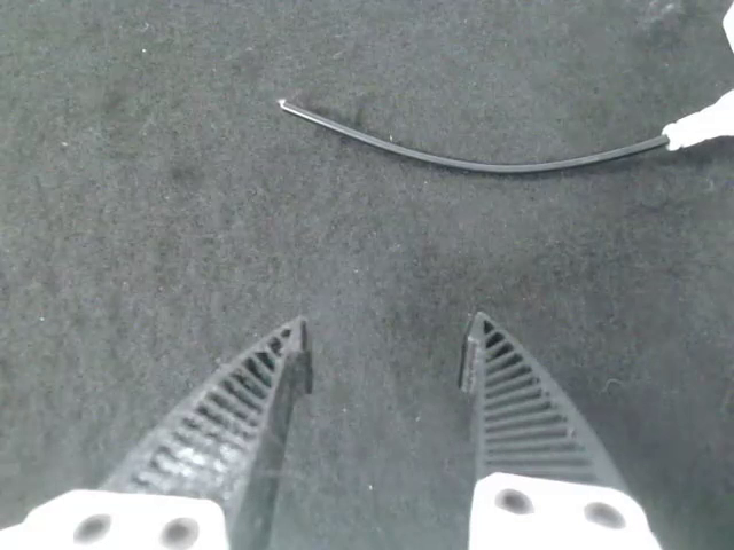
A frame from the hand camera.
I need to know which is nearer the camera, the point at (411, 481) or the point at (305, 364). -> The point at (305, 364)
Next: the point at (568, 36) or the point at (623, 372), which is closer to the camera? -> The point at (623, 372)
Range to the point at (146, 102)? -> 202 millimetres
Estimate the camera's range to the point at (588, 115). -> 178 millimetres
